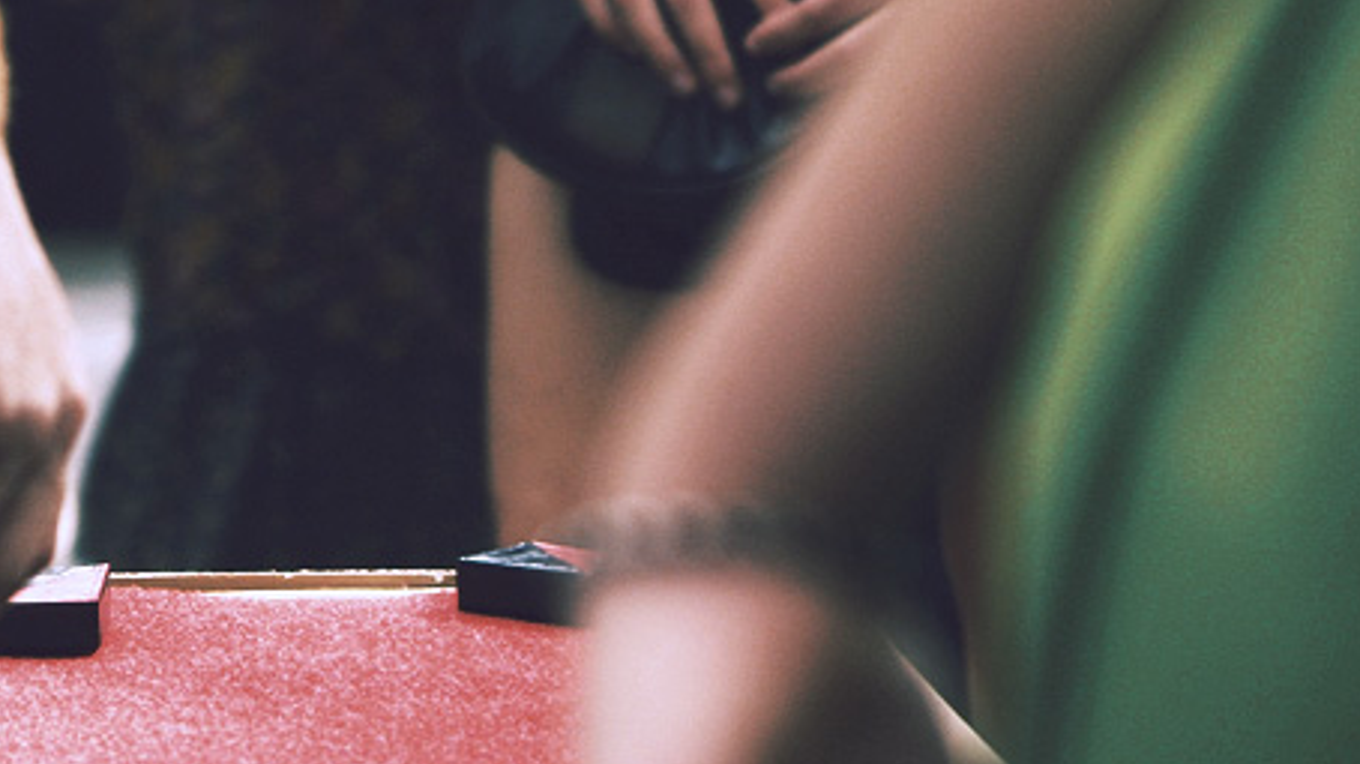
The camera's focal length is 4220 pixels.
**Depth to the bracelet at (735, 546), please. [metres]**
Roughly 0.753 m.

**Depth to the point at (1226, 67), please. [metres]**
Roughly 0.725 m.

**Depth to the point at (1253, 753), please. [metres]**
Roughly 0.718 m.

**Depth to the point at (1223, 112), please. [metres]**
Roughly 0.724 m.

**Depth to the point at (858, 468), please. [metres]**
Roughly 0.758 m.

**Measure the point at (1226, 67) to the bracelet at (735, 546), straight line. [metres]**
Roughly 0.119 m.

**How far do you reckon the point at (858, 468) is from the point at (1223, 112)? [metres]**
Roughly 0.090 m.

